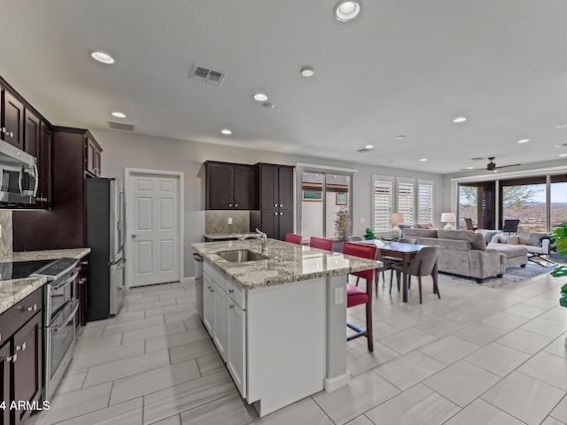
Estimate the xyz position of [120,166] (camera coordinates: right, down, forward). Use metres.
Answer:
(-2.78, -0.79, 4.68)

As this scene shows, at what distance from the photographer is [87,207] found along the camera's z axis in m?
3.22

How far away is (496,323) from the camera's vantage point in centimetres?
299

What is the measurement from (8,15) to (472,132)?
5.83 meters

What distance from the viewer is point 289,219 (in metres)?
5.63

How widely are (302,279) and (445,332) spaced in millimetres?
2149

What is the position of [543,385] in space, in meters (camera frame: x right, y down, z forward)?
(1.99, 1.32, 1.91)

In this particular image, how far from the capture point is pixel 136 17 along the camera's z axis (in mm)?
1950

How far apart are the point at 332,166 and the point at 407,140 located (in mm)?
2145

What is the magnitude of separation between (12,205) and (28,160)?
0.58m

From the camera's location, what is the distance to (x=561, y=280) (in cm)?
474

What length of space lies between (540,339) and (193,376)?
342 cm

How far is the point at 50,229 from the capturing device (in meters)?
3.10

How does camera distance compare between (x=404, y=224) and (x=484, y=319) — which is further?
(x=404, y=224)

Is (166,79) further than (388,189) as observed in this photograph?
No

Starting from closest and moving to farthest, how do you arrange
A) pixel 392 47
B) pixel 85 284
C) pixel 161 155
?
pixel 392 47, pixel 85 284, pixel 161 155

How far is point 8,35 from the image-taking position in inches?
85.7

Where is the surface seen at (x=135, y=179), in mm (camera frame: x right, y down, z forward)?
(-2622, -588, 4846)

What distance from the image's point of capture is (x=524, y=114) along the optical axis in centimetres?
359

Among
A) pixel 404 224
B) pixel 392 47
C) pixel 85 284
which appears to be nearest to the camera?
pixel 392 47

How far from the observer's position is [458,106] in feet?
11.1

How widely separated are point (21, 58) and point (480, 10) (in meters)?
3.77
